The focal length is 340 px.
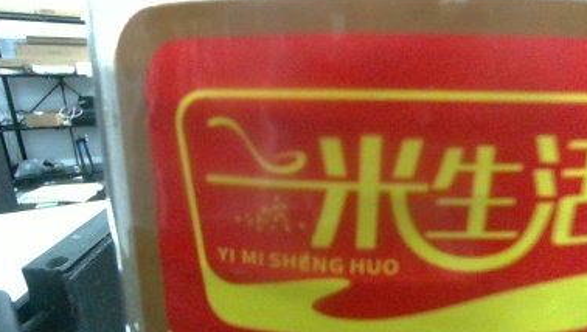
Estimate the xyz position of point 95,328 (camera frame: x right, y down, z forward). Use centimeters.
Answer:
(-3.6, 3.0, 6.3)

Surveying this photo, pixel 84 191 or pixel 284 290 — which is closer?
pixel 284 290

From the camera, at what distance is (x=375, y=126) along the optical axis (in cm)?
2.7

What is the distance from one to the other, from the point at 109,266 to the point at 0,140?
97.74 inches

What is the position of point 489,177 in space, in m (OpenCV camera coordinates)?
(0.017, 0.001, 0.028)

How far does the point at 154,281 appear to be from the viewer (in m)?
0.04

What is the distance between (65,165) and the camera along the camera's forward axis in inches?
102.46

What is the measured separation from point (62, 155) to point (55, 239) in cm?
277.2

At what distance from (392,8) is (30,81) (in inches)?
135.44

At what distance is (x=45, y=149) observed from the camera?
262.7cm

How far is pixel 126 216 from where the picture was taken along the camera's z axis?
0.118 ft

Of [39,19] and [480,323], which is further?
[39,19]

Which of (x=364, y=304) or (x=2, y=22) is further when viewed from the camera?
(x=2, y=22)

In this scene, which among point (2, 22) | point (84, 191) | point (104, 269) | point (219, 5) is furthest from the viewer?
point (2, 22)

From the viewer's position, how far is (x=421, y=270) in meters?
0.03

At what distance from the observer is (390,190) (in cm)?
2.8

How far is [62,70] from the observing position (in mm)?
2596

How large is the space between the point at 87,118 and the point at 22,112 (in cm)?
55.6

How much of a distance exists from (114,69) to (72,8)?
3223mm

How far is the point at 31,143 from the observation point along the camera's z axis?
102.67 inches

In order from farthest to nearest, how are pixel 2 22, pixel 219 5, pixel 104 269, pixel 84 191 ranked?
pixel 2 22
pixel 84 191
pixel 104 269
pixel 219 5

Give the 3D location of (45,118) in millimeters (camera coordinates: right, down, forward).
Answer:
(-1850, -354, 2591)
